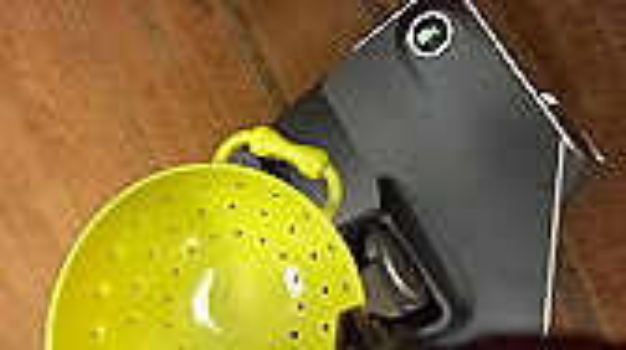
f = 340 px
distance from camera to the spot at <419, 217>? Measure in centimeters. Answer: About 46.3 cm from the camera.
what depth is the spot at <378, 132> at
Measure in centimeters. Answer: Somewhere near 48.9 cm.
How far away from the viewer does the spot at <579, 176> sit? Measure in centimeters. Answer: That's 39.0 cm.
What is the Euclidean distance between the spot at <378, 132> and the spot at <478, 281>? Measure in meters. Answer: It's about 0.244 m.
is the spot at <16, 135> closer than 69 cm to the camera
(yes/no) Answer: no
